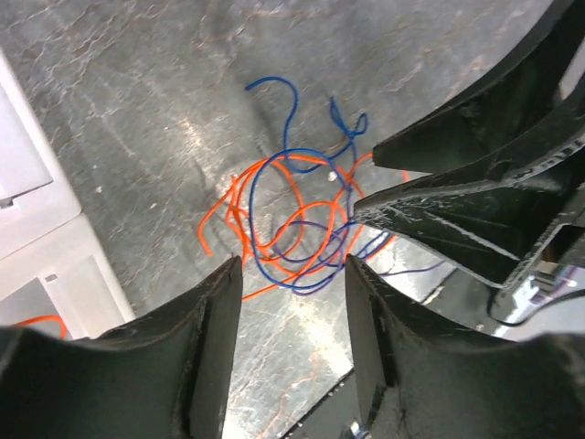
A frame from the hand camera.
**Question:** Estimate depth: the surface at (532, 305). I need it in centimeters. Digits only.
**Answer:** 42.0

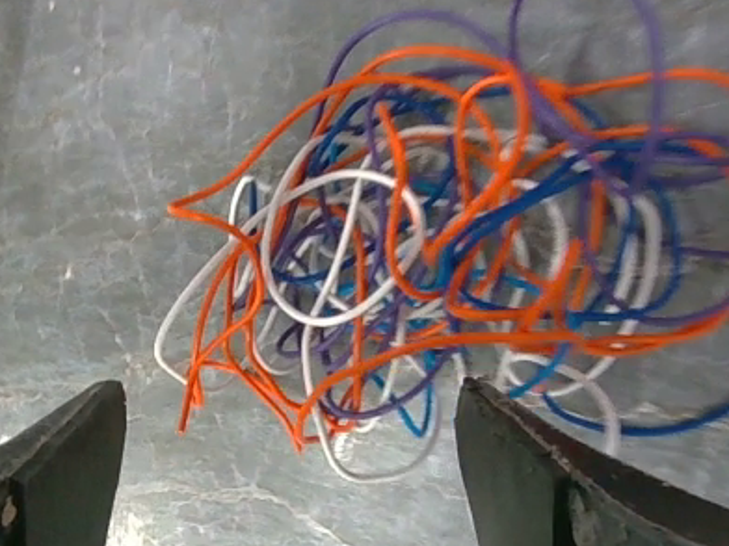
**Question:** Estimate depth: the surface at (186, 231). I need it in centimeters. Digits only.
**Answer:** 24.1

